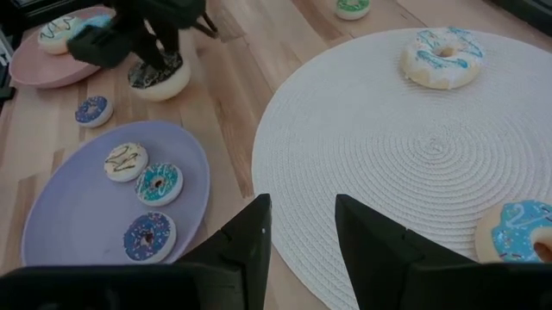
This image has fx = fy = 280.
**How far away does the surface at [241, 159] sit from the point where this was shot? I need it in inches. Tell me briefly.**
The camera depth at the surface at [241, 159] is 12.3 inches.

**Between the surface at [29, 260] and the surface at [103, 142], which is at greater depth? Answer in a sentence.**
Of the surface at [29, 260] and the surface at [103, 142], the more distant from the viewpoint is the surface at [103, 142].

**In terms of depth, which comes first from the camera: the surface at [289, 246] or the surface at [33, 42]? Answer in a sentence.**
Between the surface at [289, 246] and the surface at [33, 42], the lens is nearest to the surface at [289, 246].

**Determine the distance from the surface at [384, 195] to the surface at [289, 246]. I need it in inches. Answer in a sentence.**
Taking depth into account, the surface at [384, 195] and the surface at [289, 246] are 3.9 inches apart.

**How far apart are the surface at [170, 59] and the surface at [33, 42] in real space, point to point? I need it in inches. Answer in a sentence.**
The straight-line distance between the surface at [170, 59] and the surface at [33, 42] is 12.9 inches.

